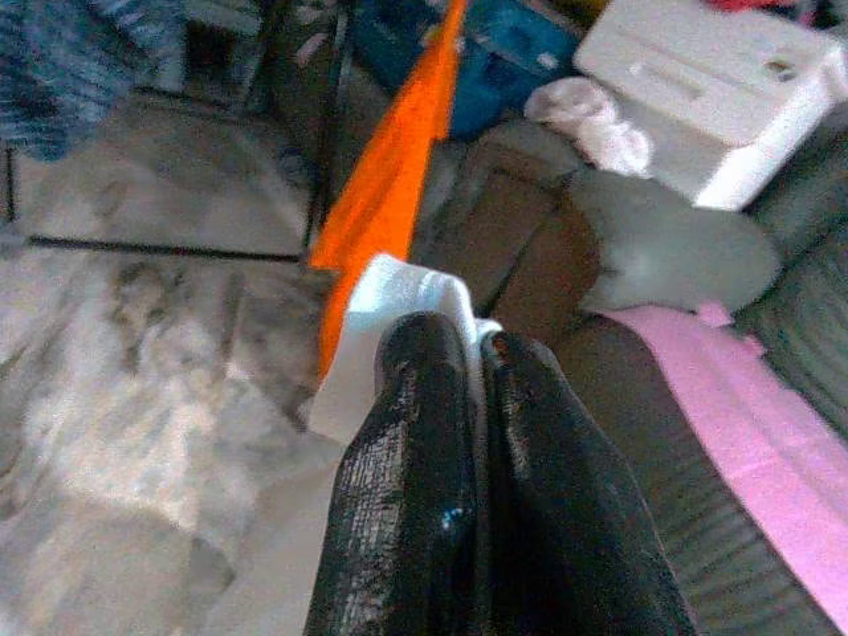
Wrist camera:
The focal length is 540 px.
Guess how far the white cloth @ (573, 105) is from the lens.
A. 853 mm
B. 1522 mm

A.

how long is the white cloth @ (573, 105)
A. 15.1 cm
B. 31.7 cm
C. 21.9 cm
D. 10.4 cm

C.

